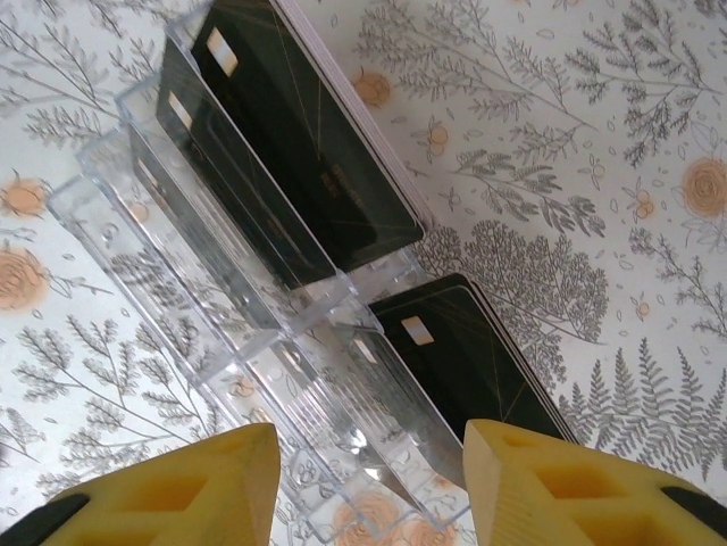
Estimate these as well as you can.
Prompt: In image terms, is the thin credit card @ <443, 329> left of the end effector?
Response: no

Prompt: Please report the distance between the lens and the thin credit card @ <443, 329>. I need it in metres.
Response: Close to 0.15 metres.

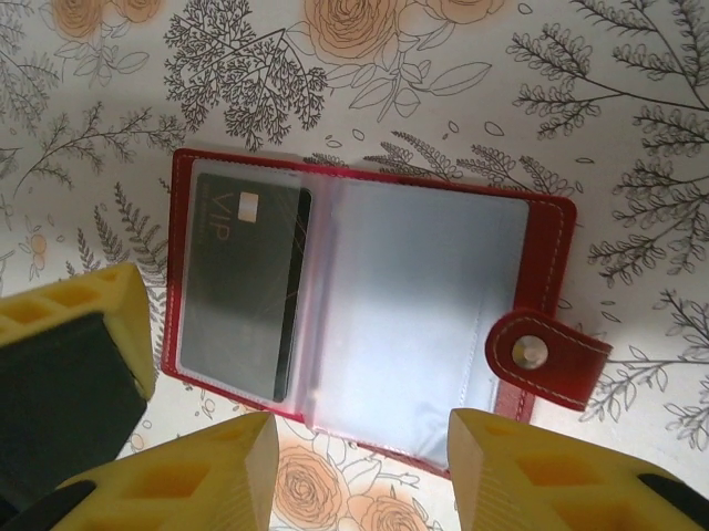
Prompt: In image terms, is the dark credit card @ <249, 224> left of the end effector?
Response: yes

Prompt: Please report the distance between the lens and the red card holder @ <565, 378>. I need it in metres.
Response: Close to 0.13 metres.

